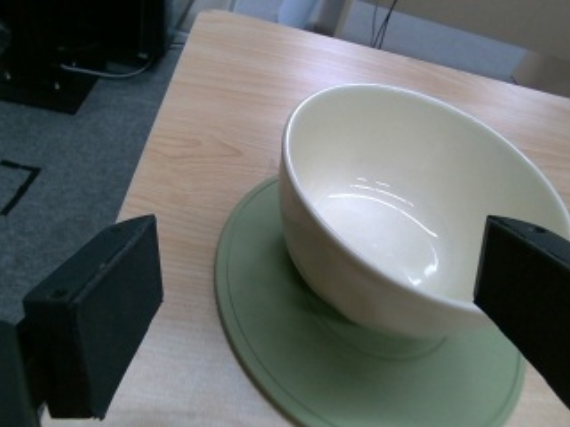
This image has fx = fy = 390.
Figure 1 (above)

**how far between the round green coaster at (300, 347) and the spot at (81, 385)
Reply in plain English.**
The segment joining the round green coaster at (300, 347) and the spot at (81, 385) has a length of 11.0 centimetres.

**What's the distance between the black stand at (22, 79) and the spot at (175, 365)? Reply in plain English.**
Measured in 3D, the distance from the black stand at (22, 79) to the spot at (175, 365) is 128.3 centimetres.

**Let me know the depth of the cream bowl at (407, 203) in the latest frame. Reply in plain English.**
The distance between the lens and the cream bowl at (407, 203) in the latest frame is 21.2 centimetres.

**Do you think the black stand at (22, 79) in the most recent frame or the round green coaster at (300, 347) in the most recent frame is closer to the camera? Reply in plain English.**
For the black stand at (22, 79) in the most recent frame versus the round green coaster at (300, 347) in the most recent frame, closer to the camera is the round green coaster.

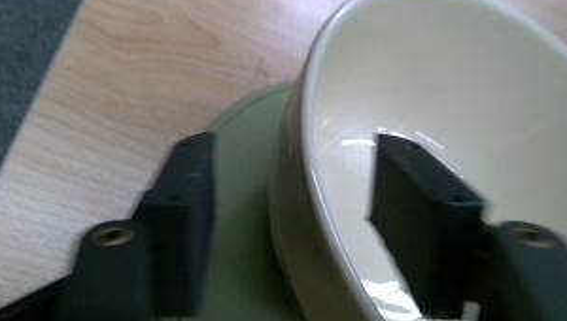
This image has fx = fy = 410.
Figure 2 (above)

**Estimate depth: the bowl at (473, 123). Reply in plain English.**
From the look of it, the bowl at (473, 123) is 17.2 centimetres from the camera.

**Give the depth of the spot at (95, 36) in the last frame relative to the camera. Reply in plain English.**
The camera is separated from the spot at (95, 36) in the last frame by 14.8 centimetres.

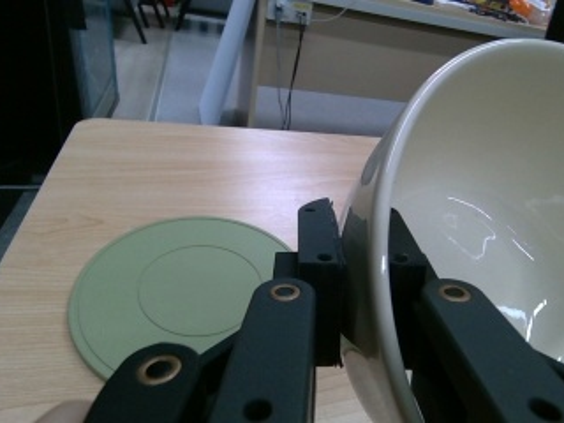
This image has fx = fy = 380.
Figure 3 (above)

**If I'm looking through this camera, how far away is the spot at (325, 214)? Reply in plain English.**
The depth of the spot at (325, 214) is 10.2 centimetres.

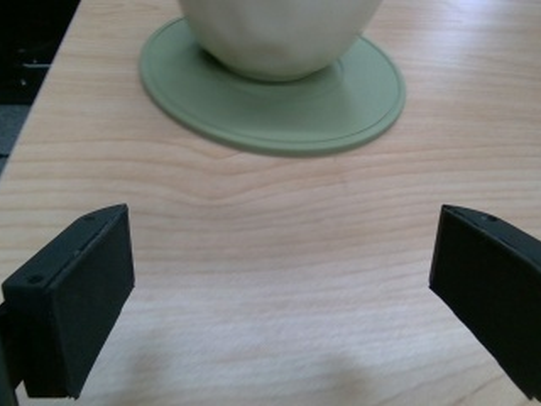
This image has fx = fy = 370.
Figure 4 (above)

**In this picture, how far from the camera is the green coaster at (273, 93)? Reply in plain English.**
Relative to the camera, the green coaster at (273, 93) sits at a depth of 20.1 centimetres.

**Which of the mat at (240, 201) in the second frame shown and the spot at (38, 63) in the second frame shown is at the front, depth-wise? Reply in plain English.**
Looking at the mat at (240, 201) in the second frame shown and the spot at (38, 63) in the second frame shown, the camera sits closer to the mat at (240, 201) in the second frame shown.

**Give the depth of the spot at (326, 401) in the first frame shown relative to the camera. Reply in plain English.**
Seen from the camera, the spot at (326, 401) in the first frame shown lies at a depth of 15.1 centimetres.

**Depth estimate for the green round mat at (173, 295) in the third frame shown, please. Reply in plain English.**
The range from the camera to the green round mat at (173, 295) in the third frame shown is 26.0 centimetres.

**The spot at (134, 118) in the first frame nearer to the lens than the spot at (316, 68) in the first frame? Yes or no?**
no

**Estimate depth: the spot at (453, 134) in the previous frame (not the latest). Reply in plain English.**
The scene depth at the spot at (453, 134) in the previous frame (not the latest) is 14.9 centimetres.

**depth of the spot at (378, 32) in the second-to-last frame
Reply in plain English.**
The camera sees the spot at (378, 32) in the second-to-last frame at a depth of 150.4 centimetres.

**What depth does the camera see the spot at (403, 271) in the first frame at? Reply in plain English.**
Along the camera's viewing axis, the spot at (403, 271) in the first frame is 19.4 centimetres out.

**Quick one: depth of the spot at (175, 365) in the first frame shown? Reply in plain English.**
The distance from the camera to the spot at (175, 365) in the first frame shown comes out to 15.0 centimetres.

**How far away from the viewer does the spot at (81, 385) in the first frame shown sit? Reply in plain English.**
Relative to the camera, the spot at (81, 385) in the first frame shown sits at a depth of 6.3 centimetres.

